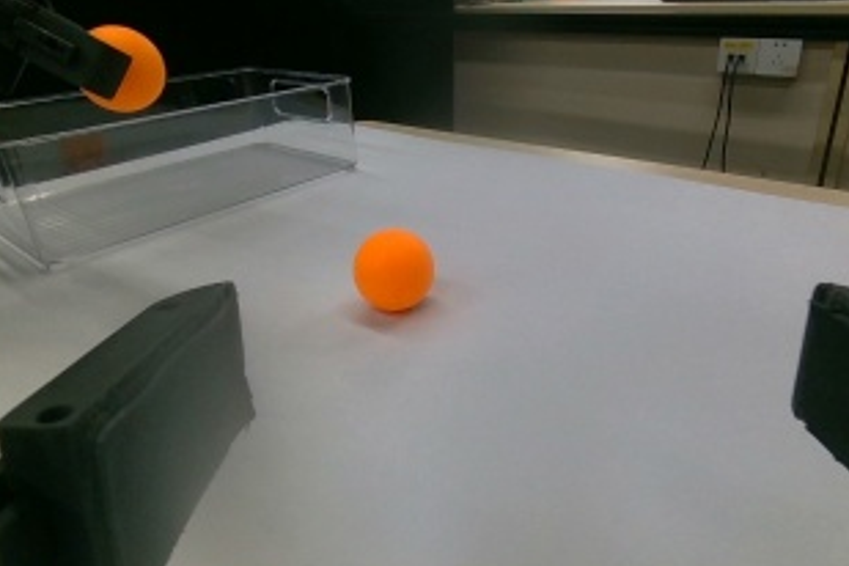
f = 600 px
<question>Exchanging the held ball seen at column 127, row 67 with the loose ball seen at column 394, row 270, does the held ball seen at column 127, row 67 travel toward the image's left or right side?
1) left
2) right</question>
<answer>2</answer>
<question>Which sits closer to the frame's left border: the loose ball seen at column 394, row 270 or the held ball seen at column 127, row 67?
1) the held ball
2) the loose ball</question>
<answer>1</answer>
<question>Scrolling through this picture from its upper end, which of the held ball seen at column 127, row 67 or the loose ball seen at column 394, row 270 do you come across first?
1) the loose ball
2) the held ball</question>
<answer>2</answer>
